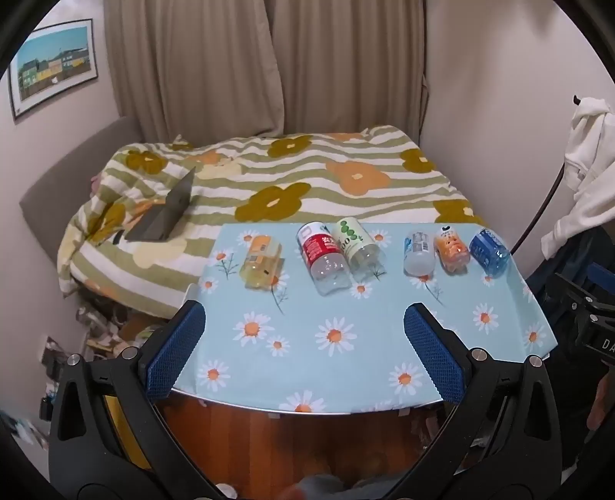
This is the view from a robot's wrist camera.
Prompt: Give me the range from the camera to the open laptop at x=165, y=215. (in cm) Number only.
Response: 74.2

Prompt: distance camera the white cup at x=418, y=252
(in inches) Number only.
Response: 15.4

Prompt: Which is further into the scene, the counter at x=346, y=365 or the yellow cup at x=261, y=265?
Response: yellow cup

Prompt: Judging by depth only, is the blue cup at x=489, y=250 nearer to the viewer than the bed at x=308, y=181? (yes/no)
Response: Yes

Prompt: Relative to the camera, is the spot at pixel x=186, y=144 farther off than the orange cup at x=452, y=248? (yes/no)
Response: Yes

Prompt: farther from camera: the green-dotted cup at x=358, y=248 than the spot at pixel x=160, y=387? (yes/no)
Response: Yes

